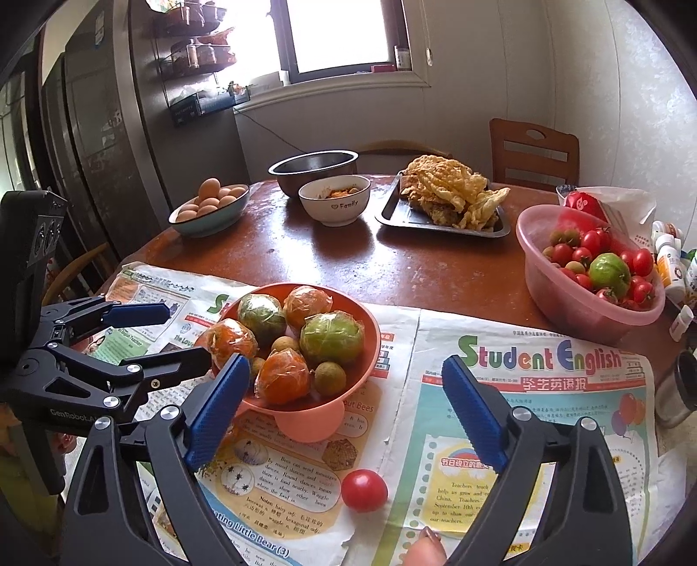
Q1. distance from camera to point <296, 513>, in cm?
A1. 12.7 centimeters or so.

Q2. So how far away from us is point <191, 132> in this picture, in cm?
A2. The camera is 77.3 centimeters from point <191, 132>.

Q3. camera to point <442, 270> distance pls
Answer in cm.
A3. That's 30.3 centimeters.

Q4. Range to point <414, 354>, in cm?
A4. Depth: 21.6 centimeters.

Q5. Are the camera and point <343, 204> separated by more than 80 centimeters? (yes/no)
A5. No

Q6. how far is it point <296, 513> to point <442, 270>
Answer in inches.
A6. Estimated: 11.2 inches.

